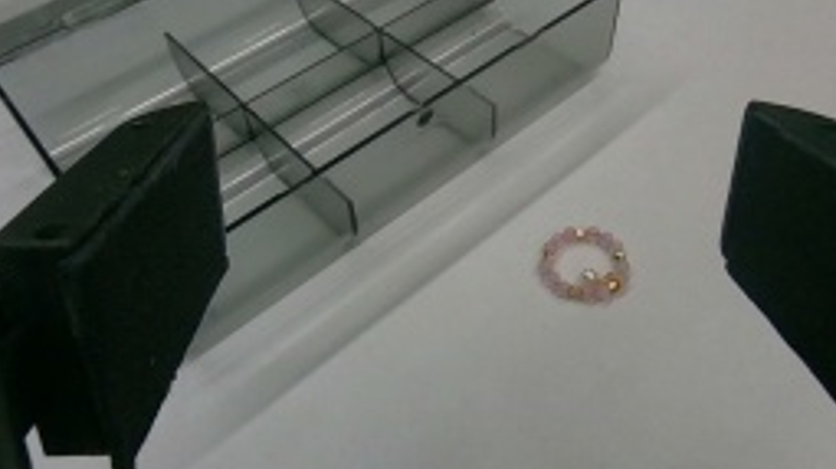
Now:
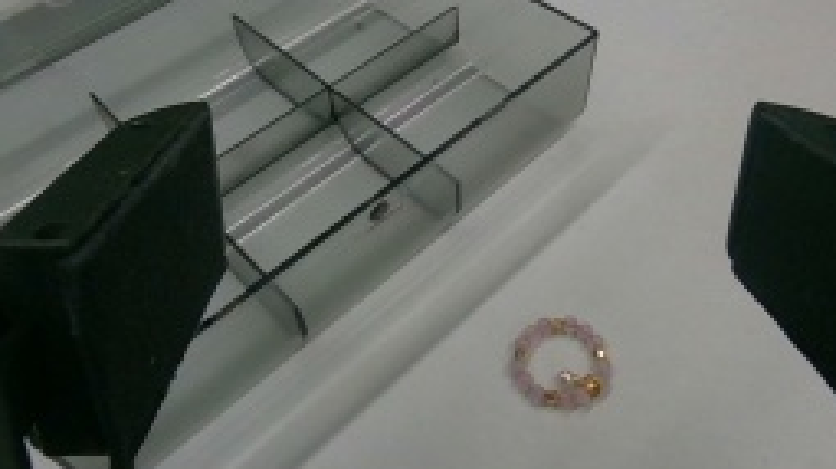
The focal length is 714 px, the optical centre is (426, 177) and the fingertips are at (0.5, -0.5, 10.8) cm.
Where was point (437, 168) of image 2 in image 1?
[472, 92]
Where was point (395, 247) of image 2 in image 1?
[433, 168]
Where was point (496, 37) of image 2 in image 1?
out of view
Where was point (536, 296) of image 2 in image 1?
[562, 211]
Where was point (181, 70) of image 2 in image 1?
[247, 20]
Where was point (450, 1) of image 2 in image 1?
out of view
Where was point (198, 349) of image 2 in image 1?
[251, 243]
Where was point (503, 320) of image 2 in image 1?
[532, 229]
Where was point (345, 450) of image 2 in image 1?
[389, 333]
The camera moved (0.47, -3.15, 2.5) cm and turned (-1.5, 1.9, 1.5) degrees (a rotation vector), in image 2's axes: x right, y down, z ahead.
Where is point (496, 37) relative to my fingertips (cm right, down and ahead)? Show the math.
In image 1: out of view, so can't triangulate
Depth by eye ~ 25.5 cm
Right of the camera = (x - centre x) * depth / focal length = (496 - 426) * 25.5 / 714 = 2.5 cm
Down from the camera = (y - centre y) * depth / focal length = (37 - 177) * 25.5 / 714 = -5.0 cm
Offset = (right, down, depth) - fingertips = (2.5, -5.0, 25.5) - (0.5, -0.5, 10.8) = (2.0, -4.5, 14.7) cm
Is that point where the fingertips would close? no
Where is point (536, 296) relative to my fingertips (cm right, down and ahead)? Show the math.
In image 1: (562, 211)
Lens distortion: small
With the camera's turn undone = (562, 211) rotated by (1.5, -1.9, -1.5) degrees = (538, 189)
Shift in y = 189 - 296 = -107 px
Pixels from centre = 189 - 177 = 12 px
Depth = (focal length * move down - pixels from centre * move ahead) / shift = (714 * (-3.15) - 12 * 2.5) / (-107) = (-2249.1 - 30) / (-107) = -2279.1 / (-107) = 21.3 cm
Right of the camera = (x - centre x) * depth / focal length = (536 - 426) * 21.3 / 714 = 3.3 cm
Down from the camera = (y - centre y) * depth / focal length = (296 - 177) * 21.3 / 714 = 3.6 cm
Offset = (right, down, depth) - fingertips = (3.3, 3.6, 21.3) - (0.5, -0.5, 10.8) = (2.8, 4.1, 10.5) cm
Is that point where the fingertips would close? no
